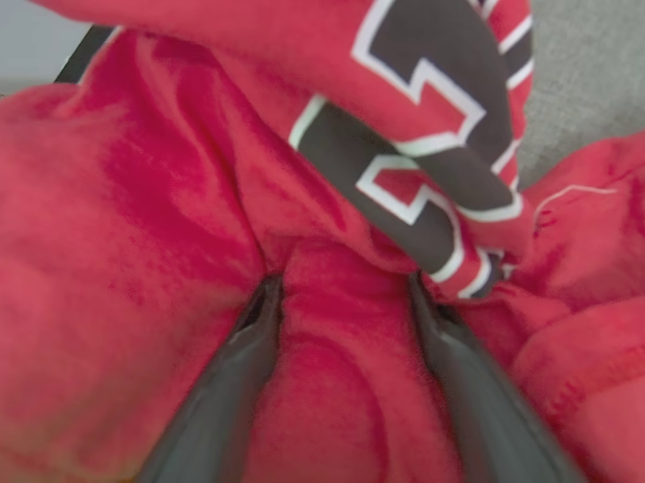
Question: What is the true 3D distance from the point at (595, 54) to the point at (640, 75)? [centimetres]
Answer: 2

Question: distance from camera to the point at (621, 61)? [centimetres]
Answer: 10

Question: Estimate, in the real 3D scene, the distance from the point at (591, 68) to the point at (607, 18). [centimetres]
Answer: 2

